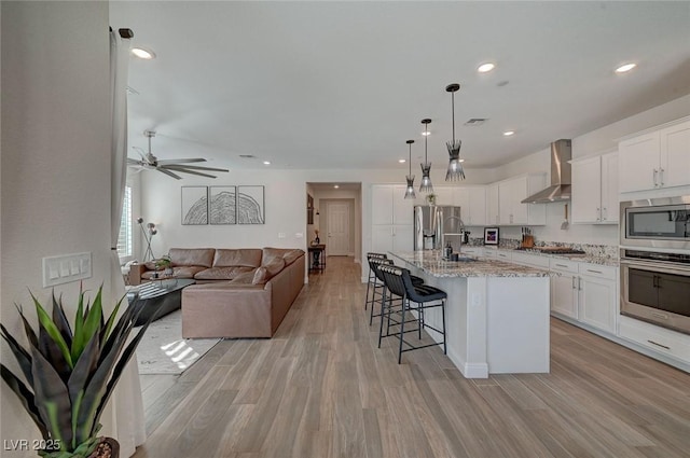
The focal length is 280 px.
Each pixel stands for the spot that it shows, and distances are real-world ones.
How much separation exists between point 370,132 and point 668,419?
385 centimetres

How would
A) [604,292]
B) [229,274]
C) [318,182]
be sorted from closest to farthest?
[604,292]
[229,274]
[318,182]

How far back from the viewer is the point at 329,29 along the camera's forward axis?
6.13ft

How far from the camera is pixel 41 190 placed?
115 cm

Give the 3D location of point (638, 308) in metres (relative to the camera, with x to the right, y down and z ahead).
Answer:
(2.98, 0.81, 2.82)

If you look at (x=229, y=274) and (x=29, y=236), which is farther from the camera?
(x=229, y=274)

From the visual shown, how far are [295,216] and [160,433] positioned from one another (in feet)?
16.9

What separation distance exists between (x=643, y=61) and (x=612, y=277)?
7.05 feet

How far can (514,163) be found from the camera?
5812 mm

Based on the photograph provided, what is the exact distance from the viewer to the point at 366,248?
658 centimetres

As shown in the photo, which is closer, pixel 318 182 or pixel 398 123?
pixel 398 123

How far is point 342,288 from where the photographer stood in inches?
237

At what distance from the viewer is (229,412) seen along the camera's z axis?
2.00 meters

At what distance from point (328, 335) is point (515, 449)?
212cm

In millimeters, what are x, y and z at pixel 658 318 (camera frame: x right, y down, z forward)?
(2986, 853, 2648)

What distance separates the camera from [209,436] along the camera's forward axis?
5.82 ft

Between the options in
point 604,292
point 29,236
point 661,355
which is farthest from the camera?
point 604,292

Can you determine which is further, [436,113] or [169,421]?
[436,113]

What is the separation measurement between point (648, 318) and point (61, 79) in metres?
4.77

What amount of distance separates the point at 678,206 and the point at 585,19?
201cm

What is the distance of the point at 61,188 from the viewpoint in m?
1.24

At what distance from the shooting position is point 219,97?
2850 mm

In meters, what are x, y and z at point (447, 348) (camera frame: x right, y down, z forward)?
(1.06, 1.24, 2.87)
